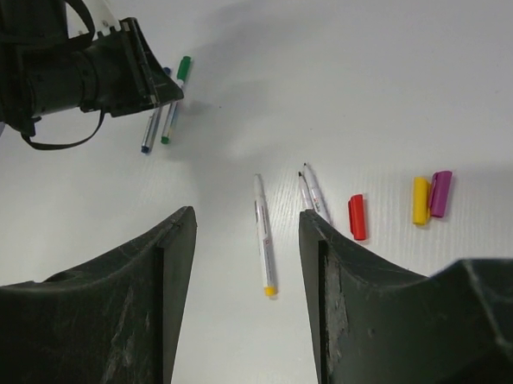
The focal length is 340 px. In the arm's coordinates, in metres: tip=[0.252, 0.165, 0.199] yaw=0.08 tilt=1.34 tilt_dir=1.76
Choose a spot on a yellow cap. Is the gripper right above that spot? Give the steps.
Yellow cap: at (421, 185)
Spot straight below the gripper: (347, 273)
Offset right in the image ≈ 0.074 m
Offset up in the image ≈ 0.069 m
Image right, in the arm's axes = (cos(yaw), sin(yaw)) = (cos(0.08), sin(0.08)) = (0.997, 0.080)
Image up, in the arm's axes = (-sin(yaw), cos(yaw)) = (-0.080, 0.997)
Move = offset right × image right + offset up × image up = 0.074 × (0.997, 0.080) + 0.069 × (-0.080, 0.997) = (0.068, 0.075) m
Target = tip + move = (0.252, 0.165) + (0.068, 0.075) = (0.320, 0.240) m
Length of the move = √(0.068² + 0.075²) = 0.101 m
Lined up (within 0.02 m)? 0.101 ≥ 0.02, so no
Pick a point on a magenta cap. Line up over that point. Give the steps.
Magenta cap: at (440, 183)
Spot straight below the gripper: (347, 273)
Offset right in the image ≈ 0.089 m
Offset up in the image ≈ 0.069 m
Image right, in the arm's axes = (cos(yaw), sin(yaw)) = (cos(0.08), sin(0.08)) = (0.997, 0.080)
Image up, in the arm's axes = (-sin(yaw), cos(yaw)) = (-0.080, 0.997)
Move = offset right × image right + offset up × image up = 0.089 × (0.997, 0.080) + 0.069 × (-0.080, 0.997) = (0.083, 0.076) m
Target = tip + move = (0.252, 0.165) + (0.083, 0.076) = (0.335, 0.241) m
Length of the move = √(0.083² + 0.076²) = 0.113 m
Already lined up (within 0.02 m)? 0.113 ≥ 0.02, so no
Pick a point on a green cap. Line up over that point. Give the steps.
Green cap: at (186, 62)
Spot straight below the gripper: (347, 273)
Offset right in the image ≈ -0.199 m
Offset up in the image ≈ 0.308 m
Image right, in the arm's axes = (cos(yaw), sin(yaw)) = (cos(0.08), sin(0.08)) = (0.997, 0.080)
Image up, in the arm's axes = (-sin(yaw), cos(yaw)) = (-0.080, 0.997)
Move = offset right × image right + offset up × image up = -0.199 × (0.997, 0.080) + 0.308 × (-0.080, 0.997) = (-0.223, 0.291) m
Target = tip + move = (0.252, 0.165) + (-0.223, 0.291) = (0.029, 0.456) m
Length of the move = √((-0.223)² + 0.291²) = 0.367 m
Already lined up (within 0.02 m)? 0.367 ≥ 0.02, so no
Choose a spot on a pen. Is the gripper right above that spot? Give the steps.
Pen: at (262, 219)
Spot straight below the gripper: (347, 273)
Offset right in the image ≈ -0.081 m
Offset up in the image ≈ 0.059 m
Image right, in the arm's axes = (cos(yaw), sin(yaw)) = (cos(0.08), sin(0.08)) = (0.997, 0.080)
Image up, in the arm's axes = (-sin(yaw), cos(yaw)) = (-0.080, 0.997)
Move = offset right × image right + offset up × image up = -0.081 × (0.997, 0.080) + 0.059 × (-0.080, 0.997) = (-0.085, 0.052) m
Target = tip + move = (0.252, 0.165) + (-0.085, 0.052) = (0.167, 0.217) m
Length of the move = √((-0.085)² + 0.052²) = 0.100 m
Lined up (within 0.02 m)? 0.100 ≥ 0.02, so no
